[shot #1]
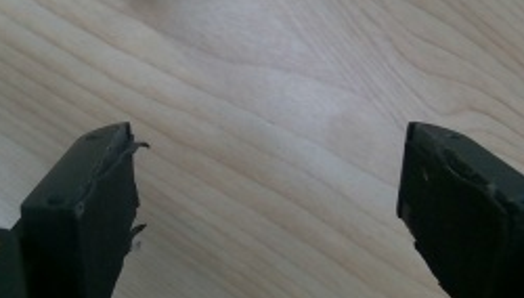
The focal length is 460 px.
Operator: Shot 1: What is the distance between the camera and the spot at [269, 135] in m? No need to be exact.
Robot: 0.16 m
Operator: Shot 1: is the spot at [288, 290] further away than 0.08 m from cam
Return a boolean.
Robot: true
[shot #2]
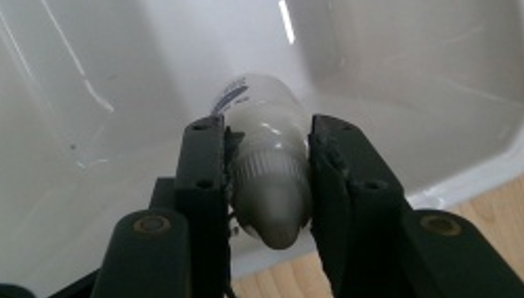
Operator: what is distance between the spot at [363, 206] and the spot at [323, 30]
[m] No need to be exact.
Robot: 0.16 m
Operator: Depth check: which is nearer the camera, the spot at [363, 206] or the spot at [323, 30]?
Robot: the spot at [363, 206]
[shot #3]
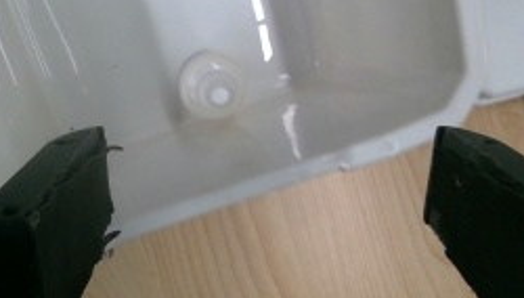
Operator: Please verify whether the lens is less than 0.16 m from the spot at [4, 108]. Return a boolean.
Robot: false
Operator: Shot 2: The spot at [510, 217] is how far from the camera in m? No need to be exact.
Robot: 0.26 m
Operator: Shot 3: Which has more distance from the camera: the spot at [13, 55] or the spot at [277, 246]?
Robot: the spot at [277, 246]
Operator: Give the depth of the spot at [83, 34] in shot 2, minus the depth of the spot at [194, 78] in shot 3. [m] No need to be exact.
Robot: -0.04 m
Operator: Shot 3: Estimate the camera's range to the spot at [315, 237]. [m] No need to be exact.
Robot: 0.28 m
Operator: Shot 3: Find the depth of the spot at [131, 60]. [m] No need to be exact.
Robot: 0.24 m
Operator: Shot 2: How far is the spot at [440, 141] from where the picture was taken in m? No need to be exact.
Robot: 0.13 m
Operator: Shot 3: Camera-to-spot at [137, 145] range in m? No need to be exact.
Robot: 0.25 m
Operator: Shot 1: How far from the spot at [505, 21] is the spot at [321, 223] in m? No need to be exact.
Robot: 0.10 m
